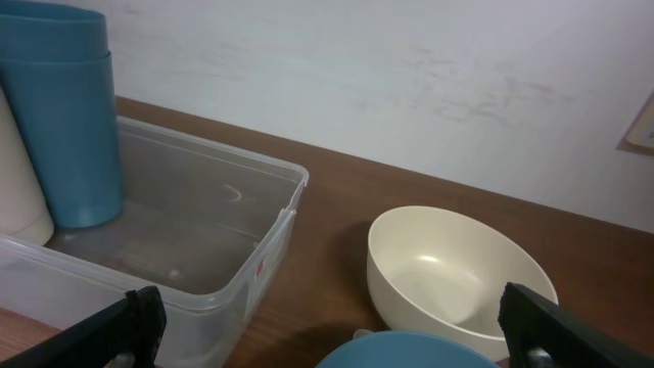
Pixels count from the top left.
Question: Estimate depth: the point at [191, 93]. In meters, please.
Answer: Around 0.658 meters

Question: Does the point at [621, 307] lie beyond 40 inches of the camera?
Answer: Nope

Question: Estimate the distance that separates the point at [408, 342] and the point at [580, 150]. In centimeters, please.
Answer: Around 51.0 centimeters

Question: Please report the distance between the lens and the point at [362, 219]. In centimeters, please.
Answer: Around 45.6 centimeters

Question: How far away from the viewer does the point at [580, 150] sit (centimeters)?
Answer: Around 53.8 centimeters

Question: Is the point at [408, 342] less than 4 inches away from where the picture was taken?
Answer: Nope

